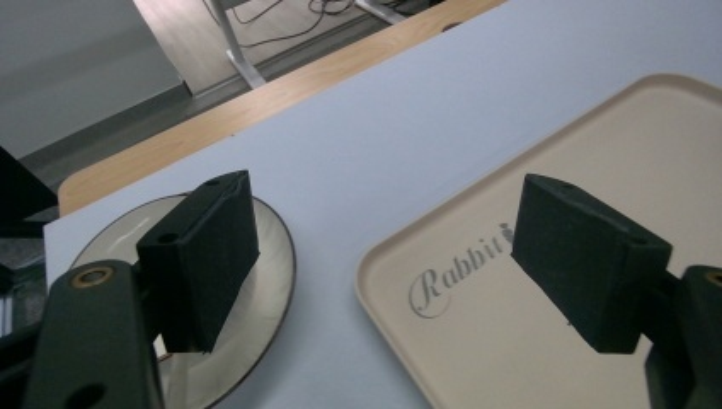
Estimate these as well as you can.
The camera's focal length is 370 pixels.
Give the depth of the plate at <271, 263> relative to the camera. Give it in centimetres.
27.8
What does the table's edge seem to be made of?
Light wood
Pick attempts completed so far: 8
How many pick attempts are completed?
8 attempts
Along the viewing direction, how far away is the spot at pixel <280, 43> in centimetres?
187.3
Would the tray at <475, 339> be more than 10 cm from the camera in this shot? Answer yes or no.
Yes
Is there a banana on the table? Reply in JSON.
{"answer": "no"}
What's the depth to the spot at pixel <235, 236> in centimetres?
9.4
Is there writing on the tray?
Yes, there is.
